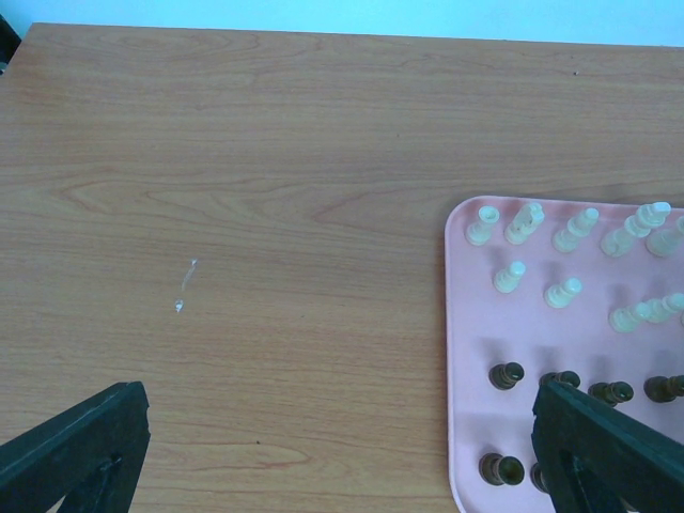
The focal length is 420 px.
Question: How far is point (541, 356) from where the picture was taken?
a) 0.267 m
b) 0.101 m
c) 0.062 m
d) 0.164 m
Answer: a)

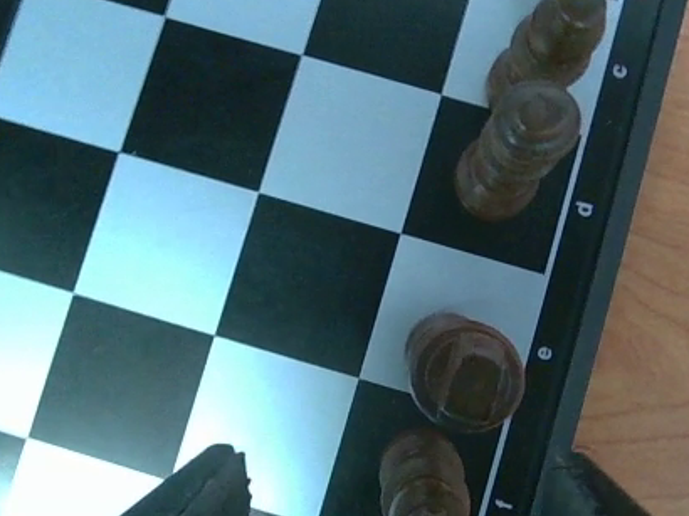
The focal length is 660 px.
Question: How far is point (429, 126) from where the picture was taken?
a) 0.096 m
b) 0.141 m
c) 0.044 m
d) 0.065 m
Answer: b)

